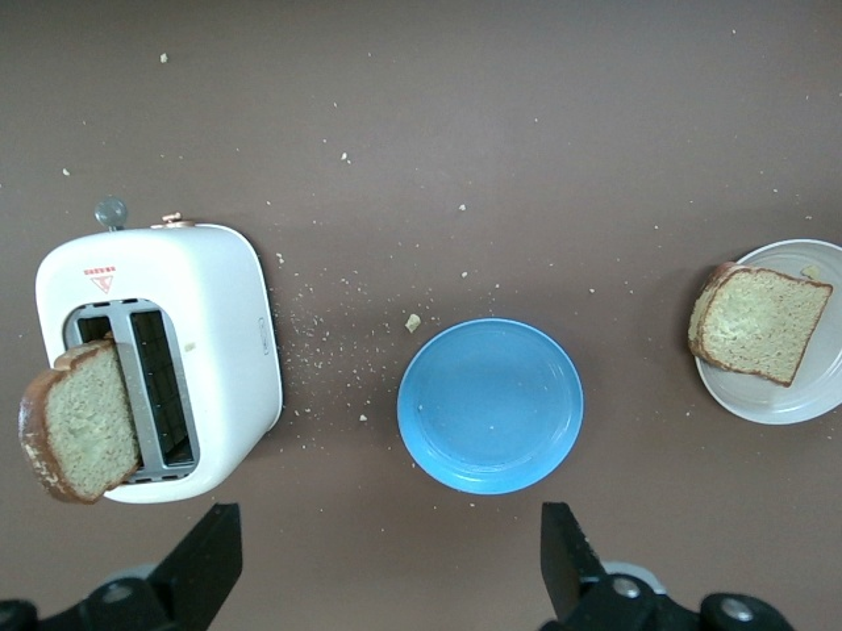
- How far must the fingertips go to be at the toaster at column 174, row 288 (inches)? Digits only.
= 11.5
- is it lined up with the blue plate at column 490, row 395 within 2 in or not
= no
- Would the hand remain short of the blue plate at column 490, row 395 following a 30 in forward move along its axis?
= no
